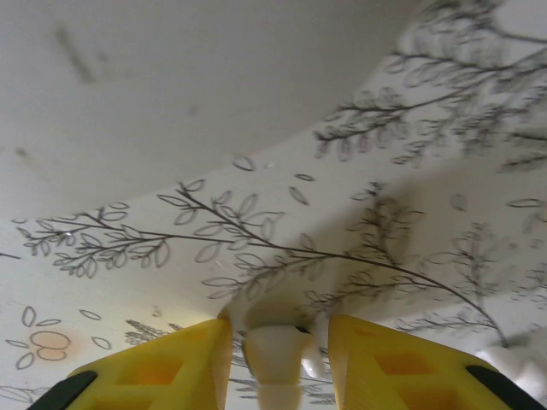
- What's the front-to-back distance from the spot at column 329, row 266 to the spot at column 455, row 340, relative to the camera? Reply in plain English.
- 31 mm farther.
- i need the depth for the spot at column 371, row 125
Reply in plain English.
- It's about 61 mm away.
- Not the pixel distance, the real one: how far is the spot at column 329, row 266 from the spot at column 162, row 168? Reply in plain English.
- About 46 mm, straight-line.
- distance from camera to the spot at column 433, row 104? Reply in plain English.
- It's about 60 mm away.
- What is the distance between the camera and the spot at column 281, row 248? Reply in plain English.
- I'd say 76 mm.
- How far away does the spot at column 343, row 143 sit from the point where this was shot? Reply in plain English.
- 62 mm, roughly.
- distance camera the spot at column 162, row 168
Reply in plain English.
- Depth: 60 mm.
